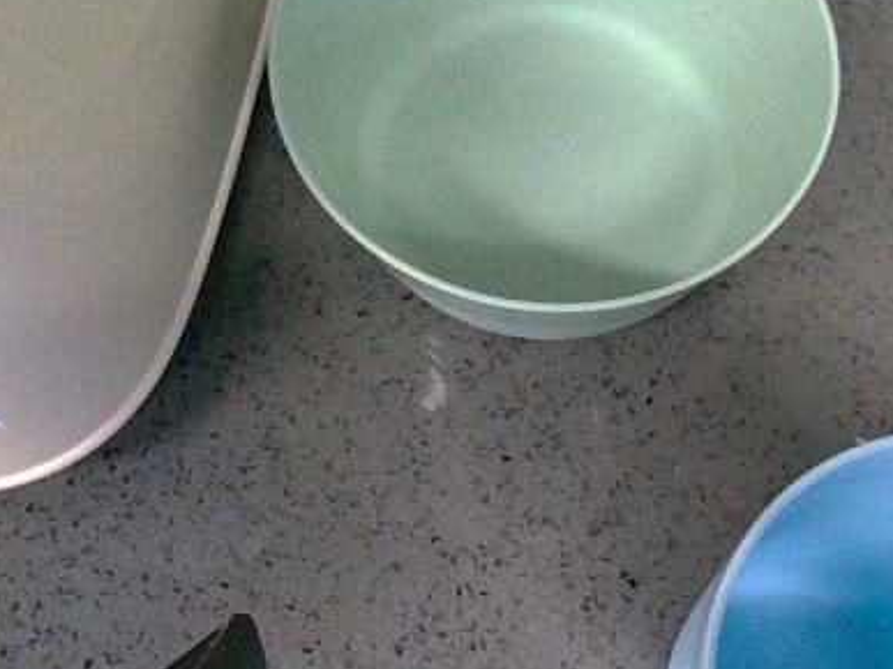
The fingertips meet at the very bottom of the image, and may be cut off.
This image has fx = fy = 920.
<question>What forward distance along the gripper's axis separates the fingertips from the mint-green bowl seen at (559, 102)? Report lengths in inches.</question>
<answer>6.9 in</answer>
